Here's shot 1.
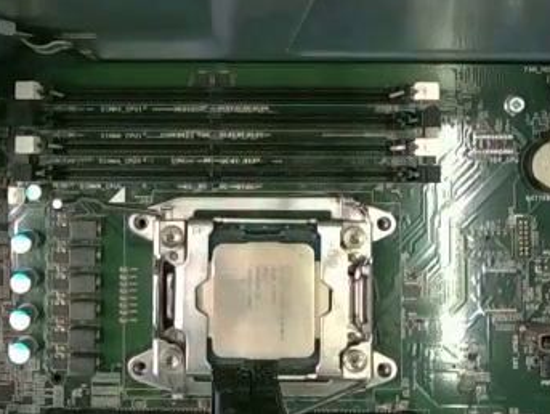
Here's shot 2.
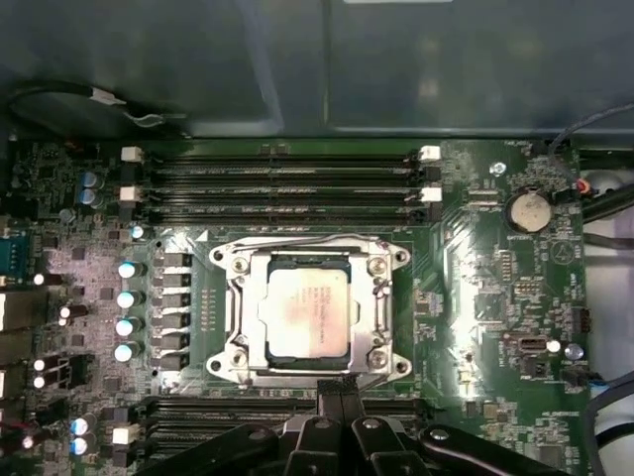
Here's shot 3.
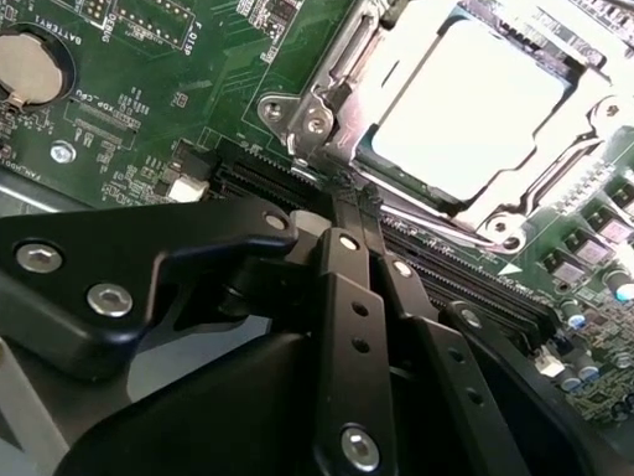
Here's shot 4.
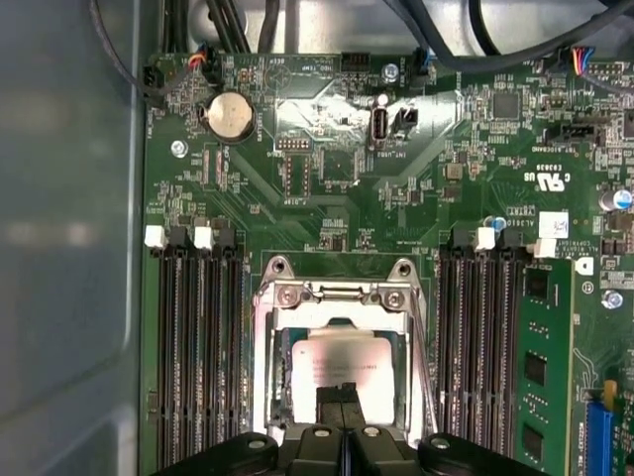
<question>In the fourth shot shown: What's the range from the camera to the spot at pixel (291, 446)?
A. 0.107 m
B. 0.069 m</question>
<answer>A</answer>
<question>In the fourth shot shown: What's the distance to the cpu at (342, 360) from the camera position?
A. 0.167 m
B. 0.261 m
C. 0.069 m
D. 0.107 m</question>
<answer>A</answer>
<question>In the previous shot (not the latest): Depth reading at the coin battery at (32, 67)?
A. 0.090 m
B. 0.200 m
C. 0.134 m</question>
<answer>C</answer>
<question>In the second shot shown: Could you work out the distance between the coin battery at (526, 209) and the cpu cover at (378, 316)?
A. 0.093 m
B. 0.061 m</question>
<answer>A</answer>
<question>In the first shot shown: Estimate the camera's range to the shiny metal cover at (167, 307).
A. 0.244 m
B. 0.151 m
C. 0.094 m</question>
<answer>A</answer>
